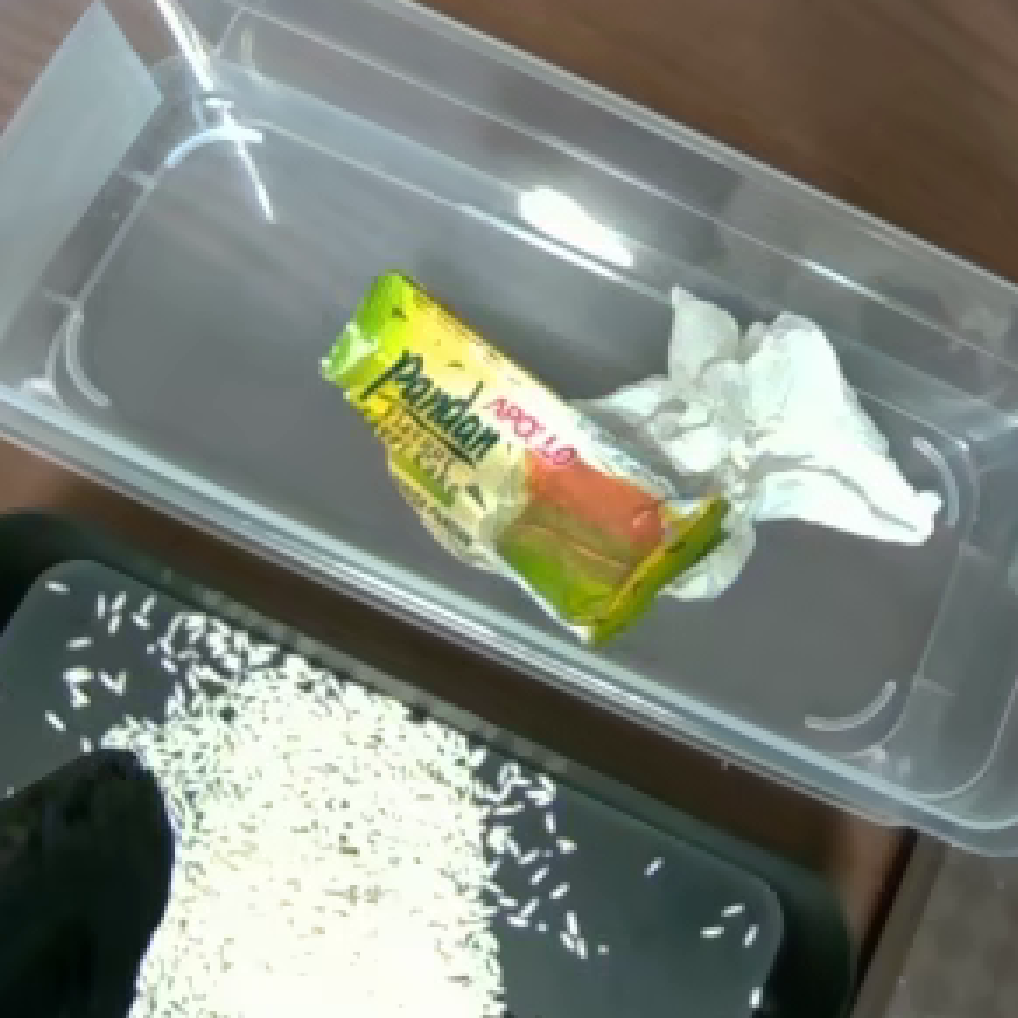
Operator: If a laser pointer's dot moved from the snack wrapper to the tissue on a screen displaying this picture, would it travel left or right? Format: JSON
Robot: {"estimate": "right"}
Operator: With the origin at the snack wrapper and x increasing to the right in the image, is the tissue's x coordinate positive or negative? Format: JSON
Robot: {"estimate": "positive"}
